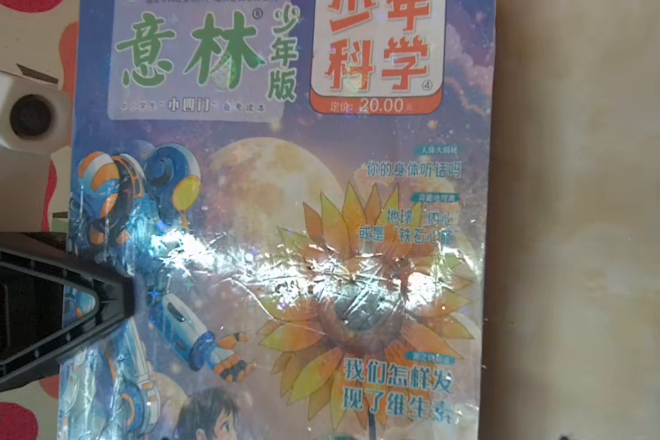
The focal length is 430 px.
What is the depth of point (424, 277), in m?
0.151
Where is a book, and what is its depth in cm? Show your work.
Pixel: (287, 264)
Edge pixels: (125, 274), (482, 288)
Span in pixels = √((482 − 125)² + (288 − 274)²) = 357 px
True span ≈ 14.2 cm
Distance = focal length × true span ÷ span in pixels = 430 × 14.2 ÷ 357 = 17.1 cm
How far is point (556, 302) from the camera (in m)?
0.156
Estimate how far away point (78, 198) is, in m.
0.188
